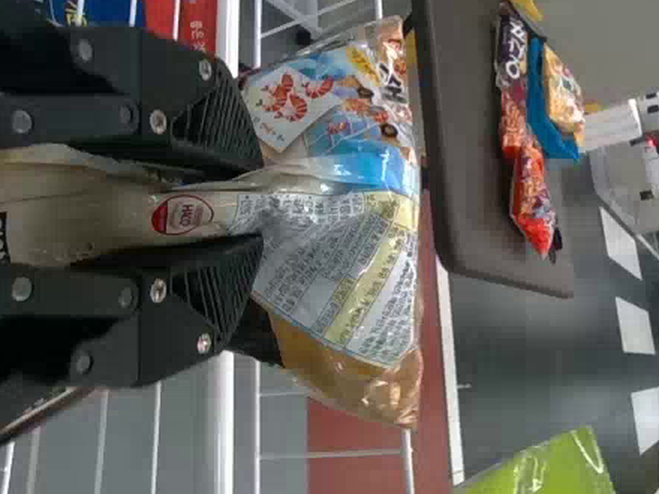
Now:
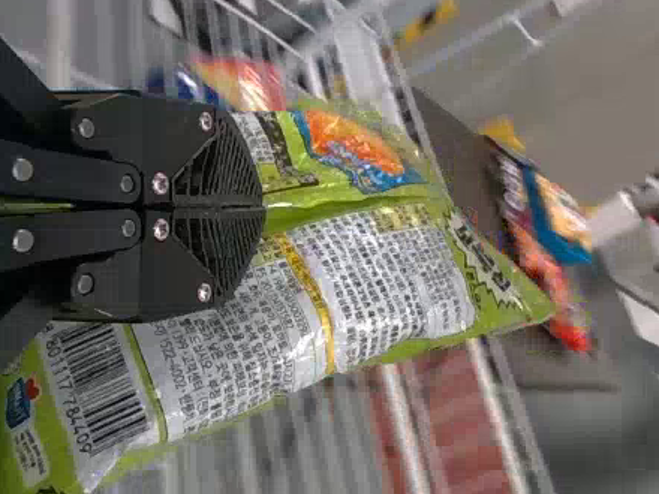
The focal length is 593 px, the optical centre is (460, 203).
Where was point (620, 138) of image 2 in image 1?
[649, 35]
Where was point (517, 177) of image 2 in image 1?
[524, 45]
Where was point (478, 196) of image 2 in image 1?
[474, 55]
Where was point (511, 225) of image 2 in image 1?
[504, 96]
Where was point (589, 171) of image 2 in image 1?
[604, 65]
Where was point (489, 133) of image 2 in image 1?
out of view
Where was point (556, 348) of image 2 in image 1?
[518, 241]
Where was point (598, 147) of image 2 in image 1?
[621, 39]
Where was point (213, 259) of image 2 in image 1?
on the gripper
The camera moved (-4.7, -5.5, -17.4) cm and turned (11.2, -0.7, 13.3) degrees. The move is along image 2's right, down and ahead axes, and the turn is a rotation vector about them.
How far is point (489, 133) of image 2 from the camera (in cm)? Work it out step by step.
In image 1: out of view, so can't triangulate
Depth by eye ≈ 188.8 cm
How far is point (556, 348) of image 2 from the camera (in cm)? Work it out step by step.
In image 1: (518, 241)
Lens distortion: small
Corrected for the turn = (518, 241) rotated by (-11.2, 0.7, -13.3) degrees = (548, 344)
Parallax in x = 548 − 556 = -8 px, too small to triangulate
Depth by eye ≈ 134.7 cm
